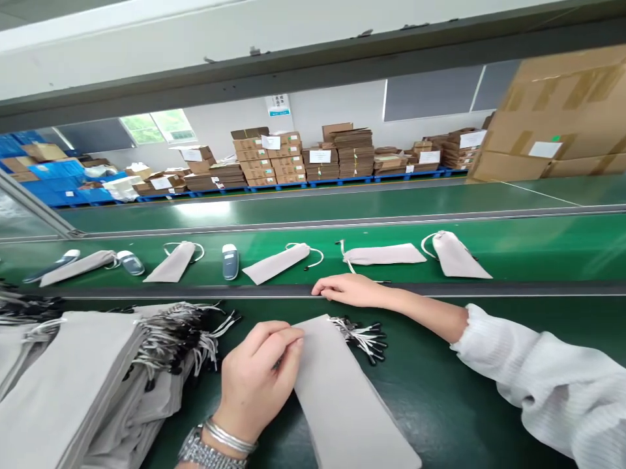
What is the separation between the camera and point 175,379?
10.09 inches

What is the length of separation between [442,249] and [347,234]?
265 mm

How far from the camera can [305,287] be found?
439mm

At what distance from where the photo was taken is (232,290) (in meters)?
0.450

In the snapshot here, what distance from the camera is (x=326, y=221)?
2.799 ft

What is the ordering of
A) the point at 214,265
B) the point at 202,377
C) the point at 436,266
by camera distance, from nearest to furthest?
the point at 202,377 < the point at 436,266 < the point at 214,265

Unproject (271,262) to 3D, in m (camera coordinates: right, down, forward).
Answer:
(-0.102, 0.093, 0.503)

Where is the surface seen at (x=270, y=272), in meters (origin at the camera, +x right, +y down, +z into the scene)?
(-0.101, 0.120, 0.476)

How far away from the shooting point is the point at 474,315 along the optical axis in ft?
0.894

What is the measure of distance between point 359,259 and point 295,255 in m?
0.159

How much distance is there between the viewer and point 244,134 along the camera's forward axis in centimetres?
306.4

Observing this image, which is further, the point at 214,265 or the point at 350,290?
the point at 214,265

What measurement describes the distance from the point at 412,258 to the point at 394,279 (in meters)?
0.085

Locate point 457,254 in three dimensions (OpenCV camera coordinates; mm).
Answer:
(316, 58, 466)

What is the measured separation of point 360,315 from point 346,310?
24 mm

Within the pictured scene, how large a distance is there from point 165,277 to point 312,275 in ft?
1.232

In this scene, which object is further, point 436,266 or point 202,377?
point 436,266

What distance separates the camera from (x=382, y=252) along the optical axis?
19.41 inches

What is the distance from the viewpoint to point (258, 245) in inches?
25.10

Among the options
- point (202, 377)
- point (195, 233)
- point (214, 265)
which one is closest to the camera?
point (202, 377)

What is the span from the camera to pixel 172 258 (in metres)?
0.551

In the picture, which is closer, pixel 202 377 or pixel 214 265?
pixel 202 377

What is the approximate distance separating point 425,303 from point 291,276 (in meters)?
0.278
